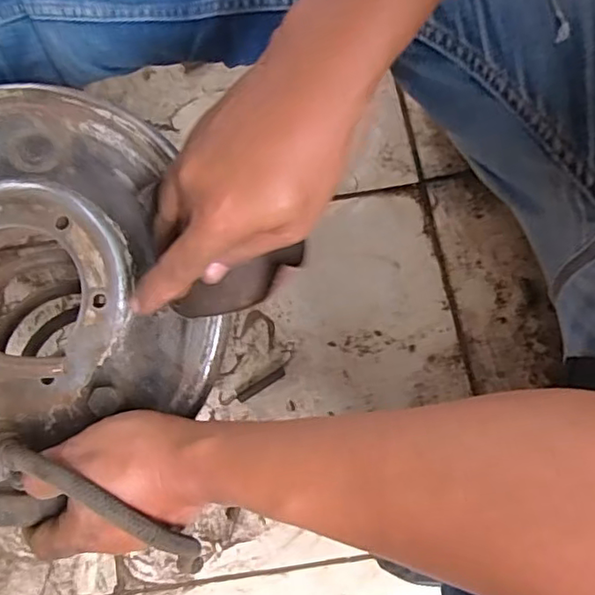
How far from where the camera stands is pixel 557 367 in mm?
652

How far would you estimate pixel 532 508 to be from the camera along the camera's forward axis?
196 millimetres

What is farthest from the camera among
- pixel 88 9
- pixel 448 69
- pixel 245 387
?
pixel 245 387

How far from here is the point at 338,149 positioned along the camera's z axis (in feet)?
0.92

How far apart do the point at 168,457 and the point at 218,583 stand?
354 mm

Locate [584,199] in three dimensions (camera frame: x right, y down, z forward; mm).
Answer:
(164, -56, 355)

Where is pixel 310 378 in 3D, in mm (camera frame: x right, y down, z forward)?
(13, 91, 641)

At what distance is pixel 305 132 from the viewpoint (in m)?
0.27

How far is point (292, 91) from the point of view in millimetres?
266

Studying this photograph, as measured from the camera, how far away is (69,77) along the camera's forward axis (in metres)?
0.49

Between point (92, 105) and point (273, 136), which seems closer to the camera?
point (273, 136)

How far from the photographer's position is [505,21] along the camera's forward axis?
14.26 inches

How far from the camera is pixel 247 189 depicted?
0.28 metres

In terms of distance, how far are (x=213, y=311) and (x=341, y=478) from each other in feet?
0.45

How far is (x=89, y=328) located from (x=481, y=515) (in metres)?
0.25

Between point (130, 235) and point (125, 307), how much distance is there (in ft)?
0.16

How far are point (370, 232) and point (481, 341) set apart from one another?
0.18 metres

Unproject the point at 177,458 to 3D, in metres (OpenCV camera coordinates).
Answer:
(-0.061, 0.082, 0.285)

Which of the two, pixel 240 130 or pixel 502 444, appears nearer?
pixel 502 444

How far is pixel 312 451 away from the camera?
0.26 meters

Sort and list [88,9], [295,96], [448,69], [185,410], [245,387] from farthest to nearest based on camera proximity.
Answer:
1. [245,387]
2. [88,9]
3. [448,69]
4. [185,410]
5. [295,96]

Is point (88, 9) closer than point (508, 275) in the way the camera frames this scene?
Yes

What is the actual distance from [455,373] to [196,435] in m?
0.42
